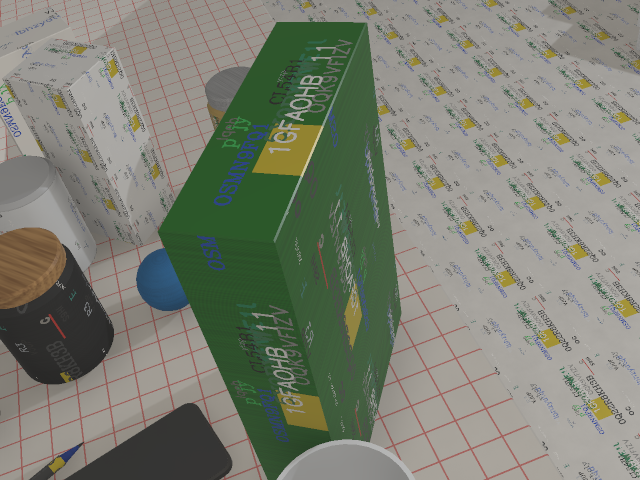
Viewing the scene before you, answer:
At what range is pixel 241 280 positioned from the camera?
0.343 meters

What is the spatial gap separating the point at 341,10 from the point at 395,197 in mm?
1028

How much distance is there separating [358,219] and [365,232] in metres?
0.023

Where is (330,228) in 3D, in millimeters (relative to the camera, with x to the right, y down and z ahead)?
(6, -6, 396)

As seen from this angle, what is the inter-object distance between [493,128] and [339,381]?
175.0cm

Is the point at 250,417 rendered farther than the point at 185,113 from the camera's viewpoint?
No

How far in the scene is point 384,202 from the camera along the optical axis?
521 mm

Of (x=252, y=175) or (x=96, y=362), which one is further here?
(x=96, y=362)

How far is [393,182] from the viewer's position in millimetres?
1987

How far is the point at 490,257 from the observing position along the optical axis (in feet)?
5.747

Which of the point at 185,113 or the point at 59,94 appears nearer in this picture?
the point at 59,94

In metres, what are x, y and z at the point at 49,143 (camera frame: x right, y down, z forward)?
(-0.247, -0.088, 0.672)

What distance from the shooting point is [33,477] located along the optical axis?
1.842 feet

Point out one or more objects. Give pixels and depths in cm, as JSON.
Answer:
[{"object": "can", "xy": [43, 205], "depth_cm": 65.0}, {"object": "ball", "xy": [160, 282], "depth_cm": 62.9}]

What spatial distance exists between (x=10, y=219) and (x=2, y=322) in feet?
0.387

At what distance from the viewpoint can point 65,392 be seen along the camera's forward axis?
24.56 inches

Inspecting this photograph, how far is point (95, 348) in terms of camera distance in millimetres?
622

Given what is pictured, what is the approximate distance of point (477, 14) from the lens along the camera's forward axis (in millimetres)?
2508
